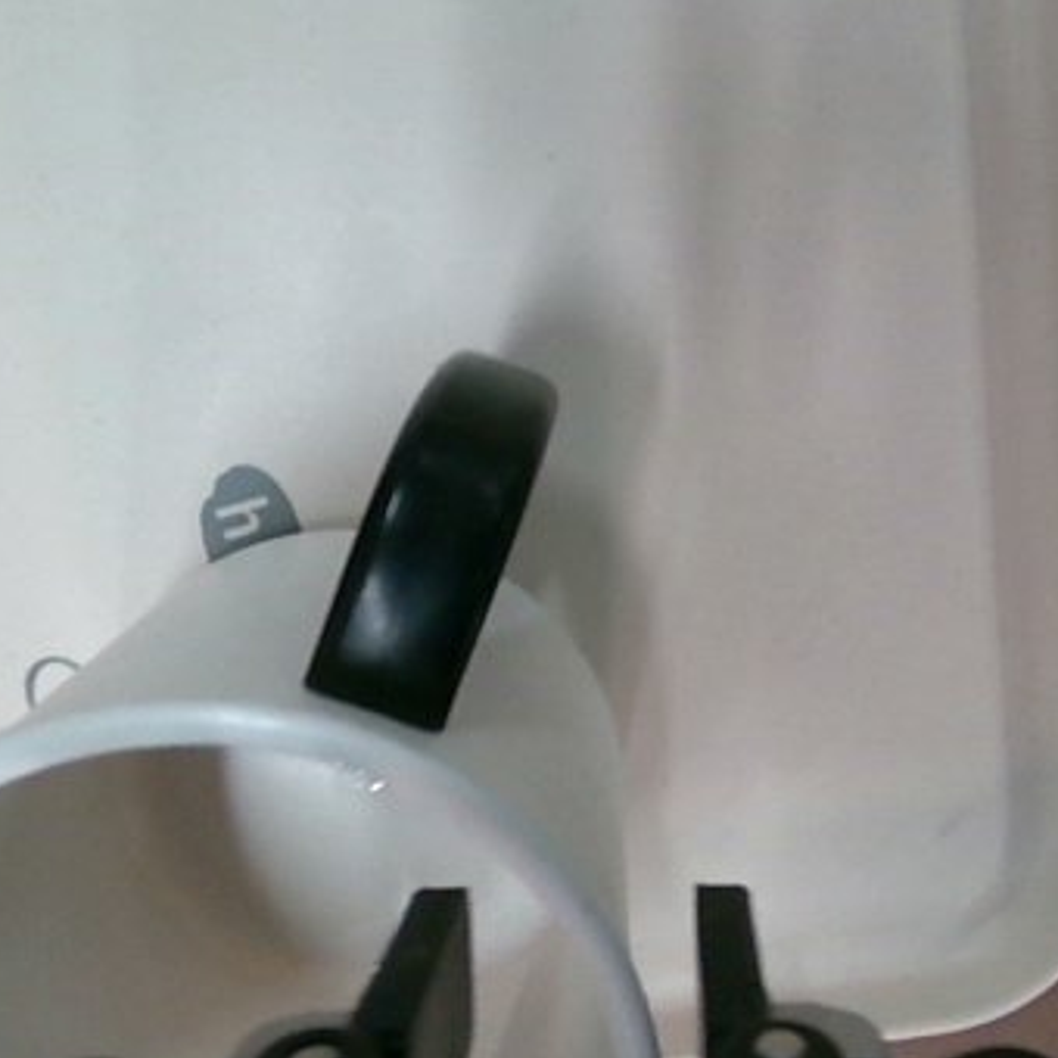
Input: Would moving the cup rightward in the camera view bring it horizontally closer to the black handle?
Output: yes
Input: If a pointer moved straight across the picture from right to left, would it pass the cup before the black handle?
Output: no
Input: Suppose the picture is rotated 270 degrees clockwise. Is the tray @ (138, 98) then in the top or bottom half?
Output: bottom
